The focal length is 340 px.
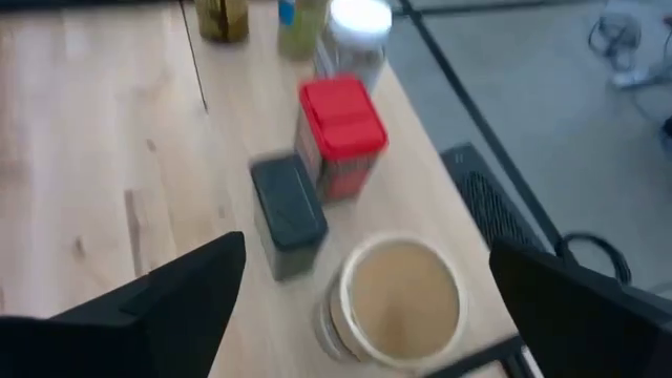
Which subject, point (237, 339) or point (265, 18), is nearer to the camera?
point (237, 339)

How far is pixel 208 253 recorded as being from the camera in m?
0.087

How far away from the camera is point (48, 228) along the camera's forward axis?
37.4cm

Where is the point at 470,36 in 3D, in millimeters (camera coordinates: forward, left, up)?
(1914, -760, 882)

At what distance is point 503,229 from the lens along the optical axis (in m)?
0.691

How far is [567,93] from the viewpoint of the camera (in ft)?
6.043

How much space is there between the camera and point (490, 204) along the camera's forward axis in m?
0.713

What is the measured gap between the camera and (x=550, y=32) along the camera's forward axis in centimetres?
208.3

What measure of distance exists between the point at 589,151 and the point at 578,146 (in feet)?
0.206

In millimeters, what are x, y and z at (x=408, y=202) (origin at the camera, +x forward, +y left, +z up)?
(300, -63, -9)

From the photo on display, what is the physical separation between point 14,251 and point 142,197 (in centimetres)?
13.2

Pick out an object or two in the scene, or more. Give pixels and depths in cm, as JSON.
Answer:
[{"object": "red tin", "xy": [341, 132], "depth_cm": 21.8}, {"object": "dark tin", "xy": [289, 214], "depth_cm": 18.5}, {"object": "tan-topped jar", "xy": [398, 299], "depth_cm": 14.9}]

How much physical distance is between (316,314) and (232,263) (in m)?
0.162

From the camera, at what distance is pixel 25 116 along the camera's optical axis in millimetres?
428

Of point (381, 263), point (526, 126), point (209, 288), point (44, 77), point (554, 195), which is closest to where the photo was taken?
point (209, 288)

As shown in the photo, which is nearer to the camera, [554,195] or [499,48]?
[554,195]

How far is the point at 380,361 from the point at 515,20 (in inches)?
97.78

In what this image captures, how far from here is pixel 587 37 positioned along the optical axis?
2135mm
